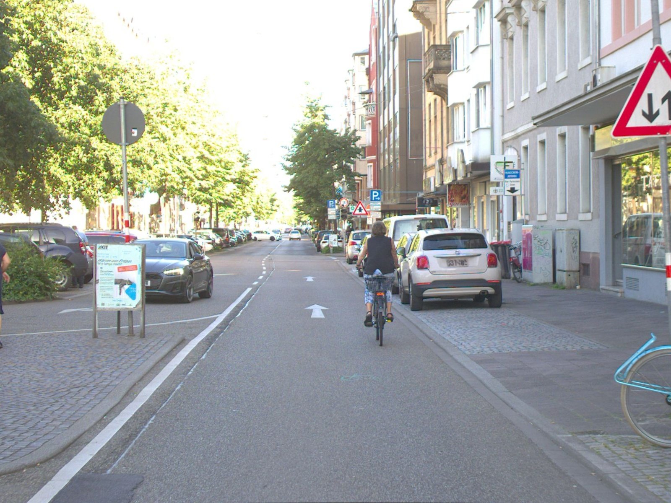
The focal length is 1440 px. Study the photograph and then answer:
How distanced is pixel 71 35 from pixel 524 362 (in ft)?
80.8

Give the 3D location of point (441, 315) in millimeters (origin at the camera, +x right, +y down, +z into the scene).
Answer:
(1988, 1182, 26805)

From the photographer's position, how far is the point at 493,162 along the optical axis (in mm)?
47787

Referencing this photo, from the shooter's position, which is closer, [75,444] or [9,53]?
[75,444]

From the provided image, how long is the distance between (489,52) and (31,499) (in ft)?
137

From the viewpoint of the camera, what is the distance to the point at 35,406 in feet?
40.5

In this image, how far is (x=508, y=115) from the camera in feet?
154

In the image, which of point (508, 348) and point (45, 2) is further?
point (45, 2)

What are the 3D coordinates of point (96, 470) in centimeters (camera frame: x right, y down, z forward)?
(-153, 140, 923)

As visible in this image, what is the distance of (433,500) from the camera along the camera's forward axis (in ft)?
27.5

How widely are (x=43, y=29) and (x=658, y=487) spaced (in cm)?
3308

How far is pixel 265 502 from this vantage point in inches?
326

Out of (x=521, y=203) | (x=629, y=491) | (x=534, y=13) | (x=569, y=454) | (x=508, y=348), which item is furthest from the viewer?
(x=521, y=203)

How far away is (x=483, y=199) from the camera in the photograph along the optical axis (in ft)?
181

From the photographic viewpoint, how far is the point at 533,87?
4244cm

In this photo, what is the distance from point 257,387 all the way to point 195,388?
2.00ft

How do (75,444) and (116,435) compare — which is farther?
(116,435)

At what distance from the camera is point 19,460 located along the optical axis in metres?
9.43

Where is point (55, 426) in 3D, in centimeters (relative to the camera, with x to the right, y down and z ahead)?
(-217, 134, 1113)

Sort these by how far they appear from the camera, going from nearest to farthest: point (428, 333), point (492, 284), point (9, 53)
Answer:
point (428, 333)
point (492, 284)
point (9, 53)

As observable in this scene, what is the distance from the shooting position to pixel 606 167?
32084 mm

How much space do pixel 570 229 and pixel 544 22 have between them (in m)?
7.18

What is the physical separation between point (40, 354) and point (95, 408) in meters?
4.86
